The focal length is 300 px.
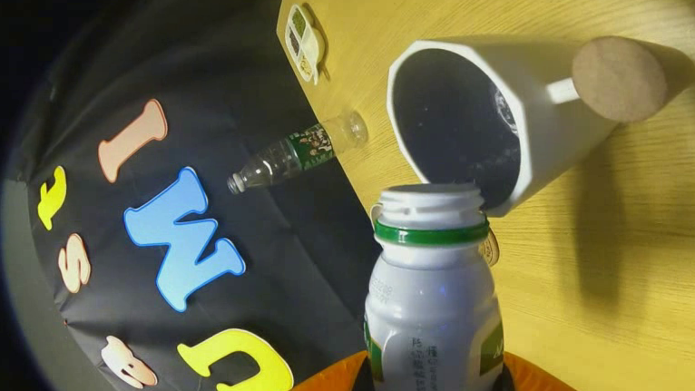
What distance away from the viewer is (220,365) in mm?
687

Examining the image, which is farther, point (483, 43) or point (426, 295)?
point (483, 43)

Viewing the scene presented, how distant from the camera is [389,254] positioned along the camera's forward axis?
0.307 ft

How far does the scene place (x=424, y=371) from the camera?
8.0 cm

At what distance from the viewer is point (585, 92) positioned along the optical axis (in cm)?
6.4

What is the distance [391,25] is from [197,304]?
844 mm

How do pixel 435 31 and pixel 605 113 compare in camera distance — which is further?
pixel 435 31

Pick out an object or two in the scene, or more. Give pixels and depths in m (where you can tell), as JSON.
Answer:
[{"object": "clear plastic bottle", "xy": [298, 152]}, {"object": "white juice bottle", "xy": [433, 327], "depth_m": 0.079}, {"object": "white mug", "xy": [539, 128]}, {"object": "round wooden worktop", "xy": [666, 282], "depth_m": 0.117}, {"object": "round cork coaster", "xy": [619, 79], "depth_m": 0.050}]

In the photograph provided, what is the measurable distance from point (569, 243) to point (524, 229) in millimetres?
51

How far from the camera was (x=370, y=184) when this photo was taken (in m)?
0.57

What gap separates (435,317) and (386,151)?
385 mm

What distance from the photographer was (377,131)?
431 mm

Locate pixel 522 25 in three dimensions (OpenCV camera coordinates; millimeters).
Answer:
(106, -147, 153)

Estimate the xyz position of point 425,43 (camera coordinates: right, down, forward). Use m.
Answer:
(0.030, -0.086, 0.124)

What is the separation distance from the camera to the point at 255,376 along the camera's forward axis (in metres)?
0.69

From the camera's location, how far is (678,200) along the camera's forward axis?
0.10m

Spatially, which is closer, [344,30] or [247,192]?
[344,30]

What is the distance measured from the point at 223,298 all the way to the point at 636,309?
0.86m
